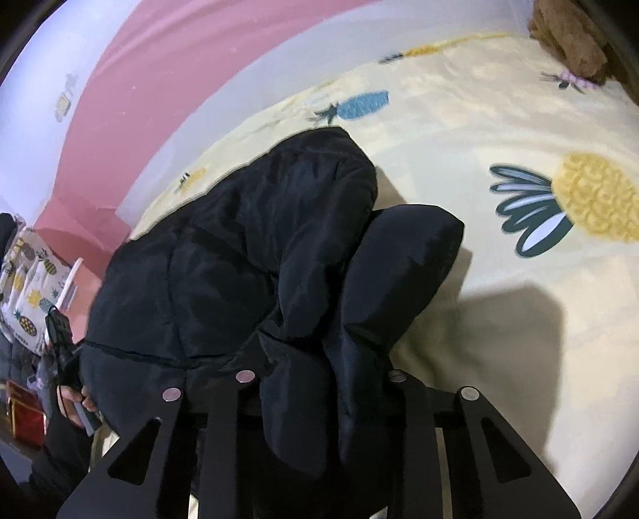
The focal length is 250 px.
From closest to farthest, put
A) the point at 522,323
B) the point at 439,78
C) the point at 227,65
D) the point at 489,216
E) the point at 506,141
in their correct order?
the point at 522,323 < the point at 489,216 < the point at 506,141 < the point at 439,78 < the point at 227,65

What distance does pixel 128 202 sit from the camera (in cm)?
82.1

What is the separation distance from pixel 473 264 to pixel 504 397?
0.087 metres

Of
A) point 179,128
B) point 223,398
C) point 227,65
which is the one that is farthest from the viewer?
point 179,128

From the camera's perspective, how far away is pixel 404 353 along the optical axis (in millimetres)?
136

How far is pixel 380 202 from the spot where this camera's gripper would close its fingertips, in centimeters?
14.8

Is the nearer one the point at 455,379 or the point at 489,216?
the point at 455,379

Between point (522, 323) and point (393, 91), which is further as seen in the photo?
point (393, 91)

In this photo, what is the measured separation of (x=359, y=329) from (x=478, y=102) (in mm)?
350

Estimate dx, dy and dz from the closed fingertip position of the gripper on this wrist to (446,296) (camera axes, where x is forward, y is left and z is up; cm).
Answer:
(1.1, -8.0, 1.9)

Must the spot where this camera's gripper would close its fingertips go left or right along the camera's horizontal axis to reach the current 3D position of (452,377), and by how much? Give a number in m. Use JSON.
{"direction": "right", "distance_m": 0.073}

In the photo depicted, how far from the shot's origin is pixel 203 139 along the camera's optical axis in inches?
25.30

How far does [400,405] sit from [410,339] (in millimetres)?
78

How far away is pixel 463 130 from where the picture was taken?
0.214 m

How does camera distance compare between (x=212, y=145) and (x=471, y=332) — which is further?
(x=212, y=145)

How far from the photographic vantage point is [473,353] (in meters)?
0.113

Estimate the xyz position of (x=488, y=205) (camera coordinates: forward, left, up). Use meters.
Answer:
(0.155, -0.132, 0.049)

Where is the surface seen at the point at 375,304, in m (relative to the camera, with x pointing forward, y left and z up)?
(0.092, -0.022, -0.014)

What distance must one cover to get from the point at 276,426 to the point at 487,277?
0.143 metres

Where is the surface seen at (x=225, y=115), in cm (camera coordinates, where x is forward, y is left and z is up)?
(58.6, 26.8, 44.6)

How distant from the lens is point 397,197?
0.701 feet

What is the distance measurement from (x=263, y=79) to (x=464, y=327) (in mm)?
698

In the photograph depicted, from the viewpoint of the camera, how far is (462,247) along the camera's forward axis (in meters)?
0.152

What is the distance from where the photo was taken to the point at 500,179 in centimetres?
15.8

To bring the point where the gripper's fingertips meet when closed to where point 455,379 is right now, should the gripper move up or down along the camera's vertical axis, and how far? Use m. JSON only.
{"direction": "down", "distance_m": 0.024}

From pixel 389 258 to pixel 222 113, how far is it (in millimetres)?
724

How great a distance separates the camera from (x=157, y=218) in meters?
0.658
